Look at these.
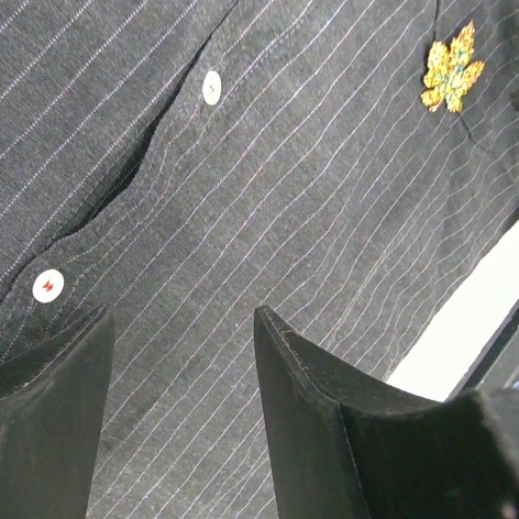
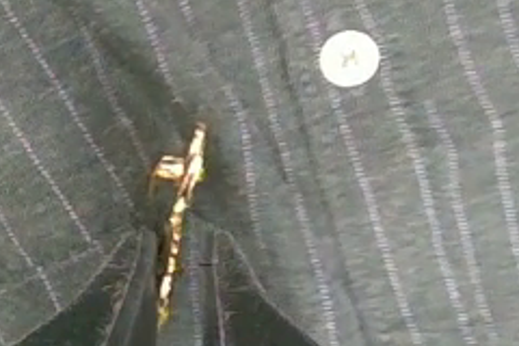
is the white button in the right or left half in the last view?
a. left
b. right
b.
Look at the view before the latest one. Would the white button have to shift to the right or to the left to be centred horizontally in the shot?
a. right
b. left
a.
